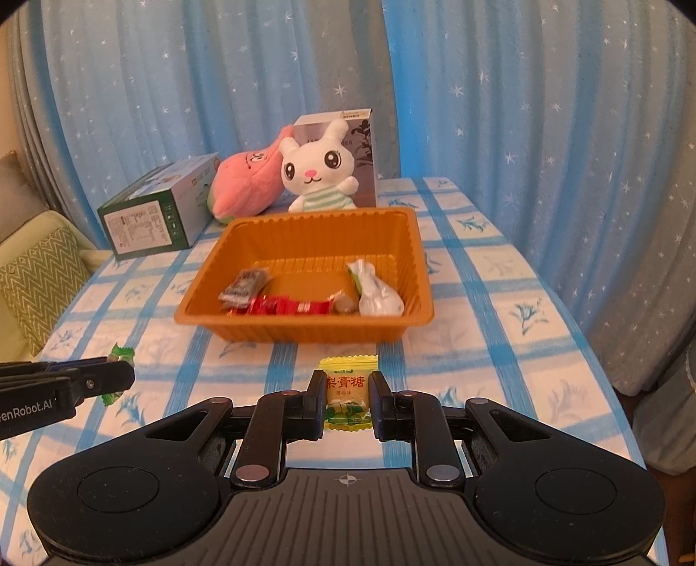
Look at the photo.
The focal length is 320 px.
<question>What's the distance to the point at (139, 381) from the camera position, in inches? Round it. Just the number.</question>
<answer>13</answer>
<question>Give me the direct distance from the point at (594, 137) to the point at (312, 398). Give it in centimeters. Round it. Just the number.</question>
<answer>86</answer>
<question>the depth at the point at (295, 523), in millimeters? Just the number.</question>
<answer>44</answer>
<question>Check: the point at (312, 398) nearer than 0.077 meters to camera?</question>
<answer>no</answer>
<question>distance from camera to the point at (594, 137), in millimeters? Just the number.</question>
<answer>538</answer>
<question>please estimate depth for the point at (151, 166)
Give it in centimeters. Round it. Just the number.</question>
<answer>87</answer>
